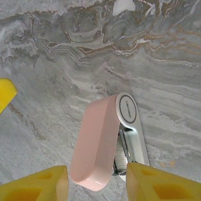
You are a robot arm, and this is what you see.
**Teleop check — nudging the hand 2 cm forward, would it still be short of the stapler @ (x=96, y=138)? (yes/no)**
Yes.

